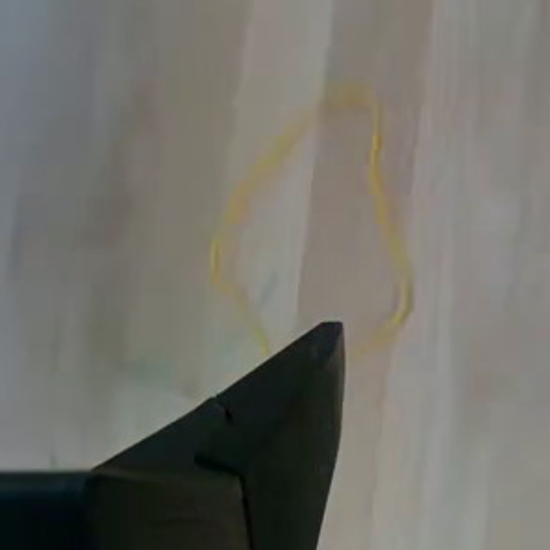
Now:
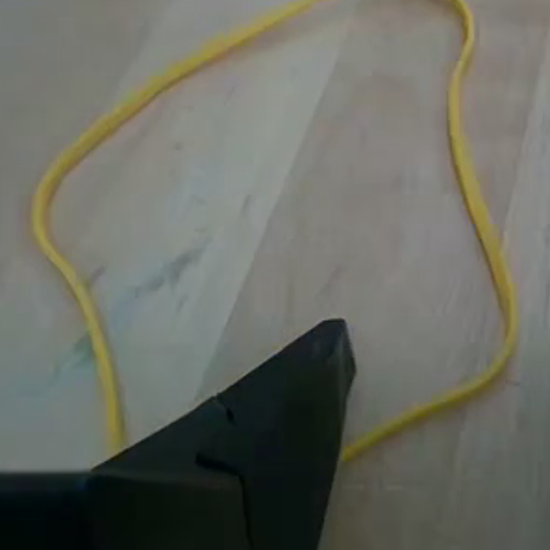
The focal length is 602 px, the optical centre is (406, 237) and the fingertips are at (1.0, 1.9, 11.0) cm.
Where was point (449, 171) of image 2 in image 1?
[375, 217]
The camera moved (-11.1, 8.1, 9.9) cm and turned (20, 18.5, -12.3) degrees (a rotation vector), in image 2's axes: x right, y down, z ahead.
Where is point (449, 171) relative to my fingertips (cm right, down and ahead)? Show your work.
Same point in image 1: (375, 217)
Lens distortion: small
With the camera's turn undone = (375, 217) rotated by (-20, -18.5, 12.3) degrees = (143, 410)
Parallax in x = 143 - 449 = -306 px
Pixels from centre = 143 - 406 = -263 px
Depth = (focal length * move right - pixels from centre * move ahead) / parallax = (602 * (-11.1) - (-263) * 9.9) / (-306) = (-6682.2 - (-2603.7)) / (-306) = -4078.5 / (-306) = 13.3 cm
Right of the camera = (x - centre x) * depth / focal length = (449 - 406) * 13.3 / 602 = 0.9 cm
Down from the camera = (y - centre y) * depth / focal length = (171 - 237) * 13.3 / 602 = -1.5 cm
Offset = (right, down, depth) - fingertips = (0.9, -1.5, 13.3) - (1.0, 1.9, 11.0) = (-0.1, -3.4, 2.3) cm
Between the fingers? no
